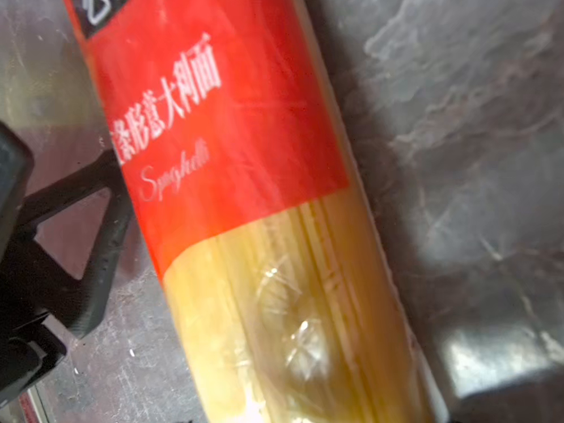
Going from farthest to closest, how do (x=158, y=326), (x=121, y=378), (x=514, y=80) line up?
(x=121, y=378) → (x=158, y=326) → (x=514, y=80)

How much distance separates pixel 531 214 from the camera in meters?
0.071

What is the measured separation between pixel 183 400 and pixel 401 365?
0.155 m

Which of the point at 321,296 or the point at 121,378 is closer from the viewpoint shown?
the point at 321,296

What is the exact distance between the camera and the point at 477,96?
0.074 m

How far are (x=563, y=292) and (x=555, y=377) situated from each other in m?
0.018

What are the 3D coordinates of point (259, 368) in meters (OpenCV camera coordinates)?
(-0.005, 0.036, 0.092)

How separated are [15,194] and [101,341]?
0.684ft

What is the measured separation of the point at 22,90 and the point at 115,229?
0.167 metres

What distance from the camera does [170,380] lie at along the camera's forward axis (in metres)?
0.213

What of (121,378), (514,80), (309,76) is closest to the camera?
(514,80)

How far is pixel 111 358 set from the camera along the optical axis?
27.6cm

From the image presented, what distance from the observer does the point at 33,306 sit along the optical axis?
0.180m

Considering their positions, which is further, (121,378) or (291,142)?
(121,378)

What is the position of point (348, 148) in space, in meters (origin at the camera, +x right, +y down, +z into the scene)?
(0.017, -0.015, 0.095)

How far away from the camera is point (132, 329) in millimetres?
235

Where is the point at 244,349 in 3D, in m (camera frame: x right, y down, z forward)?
(-0.009, 0.032, 0.094)

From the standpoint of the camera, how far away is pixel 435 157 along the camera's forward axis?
0.271ft

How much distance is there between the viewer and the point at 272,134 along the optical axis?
0.086 m

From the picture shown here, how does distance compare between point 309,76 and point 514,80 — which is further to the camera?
point 309,76

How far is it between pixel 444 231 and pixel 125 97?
0.294 feet

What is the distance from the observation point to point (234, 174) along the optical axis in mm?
90

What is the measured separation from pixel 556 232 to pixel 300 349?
5.7 cm
